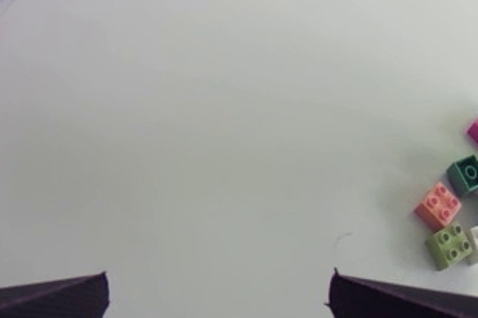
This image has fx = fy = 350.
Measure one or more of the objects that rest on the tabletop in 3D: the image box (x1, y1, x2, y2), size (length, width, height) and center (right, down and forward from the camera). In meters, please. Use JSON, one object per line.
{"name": "dark green toy block", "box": [427, 221, 473, 270], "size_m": [0.036, 0.031, 0.021], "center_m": [0.184, 0.072, 0.264]}
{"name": "pink toy block", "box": [416, 182, 461, 232], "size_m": [0.036, 0.032, 0.022], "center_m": [0.179, 0.041, 0.281]}

